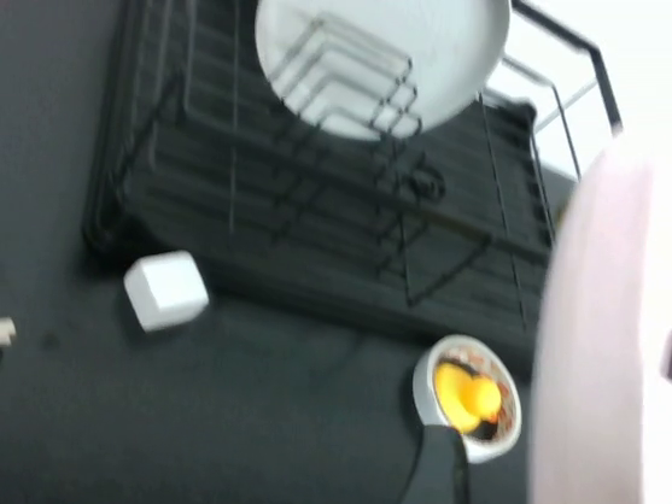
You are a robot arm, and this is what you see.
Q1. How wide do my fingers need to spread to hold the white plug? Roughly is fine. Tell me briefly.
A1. The breadth of the white plug is about 0.05 m.

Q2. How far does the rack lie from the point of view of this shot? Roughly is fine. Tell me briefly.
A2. From the viewpoint of this photo, the rack is 0.55 m away.

